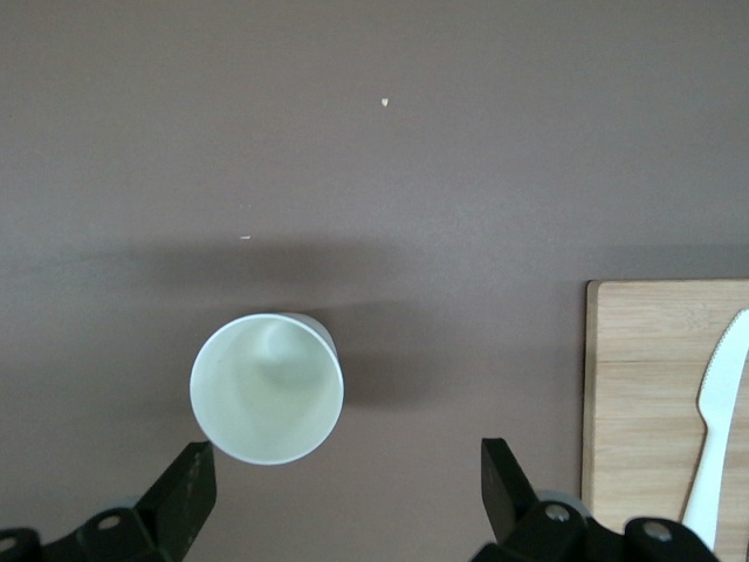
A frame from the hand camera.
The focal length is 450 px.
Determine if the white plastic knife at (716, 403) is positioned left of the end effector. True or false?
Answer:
False.
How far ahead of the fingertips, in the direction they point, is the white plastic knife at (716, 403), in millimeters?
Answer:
The along-axis distance from the fingertips to the white plastic knife at (716, 403) works out to 122 mm.
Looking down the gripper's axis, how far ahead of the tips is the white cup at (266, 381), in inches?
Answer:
Projected onto the approach axis, the distance from the fingertips to the white cup at (266, 381) comes to 5.3 in.
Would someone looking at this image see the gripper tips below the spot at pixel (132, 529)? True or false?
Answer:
False.
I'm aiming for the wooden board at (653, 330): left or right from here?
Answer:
Relative to the gripper, the wooden board at (653, 330) is on the right.
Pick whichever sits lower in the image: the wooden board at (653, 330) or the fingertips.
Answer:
The fingertips are lower in the image.
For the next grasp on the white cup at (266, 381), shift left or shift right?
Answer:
Compared with the jaws, the white cup at (266, 381) is off to the left.
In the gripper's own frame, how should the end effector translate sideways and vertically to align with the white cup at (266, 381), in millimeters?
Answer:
The sideways and vertical offset from the gripper's axis to the white cup at (266, 381) is 62 mm left and 21 mm down.
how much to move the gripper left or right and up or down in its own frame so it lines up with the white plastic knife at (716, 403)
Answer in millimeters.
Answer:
The sideways and vertical offset from the gripper's axis to the white plastic knife at (716, 403) is 233 mm right and 33 mm down.
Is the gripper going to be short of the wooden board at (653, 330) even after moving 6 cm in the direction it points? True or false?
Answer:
True.
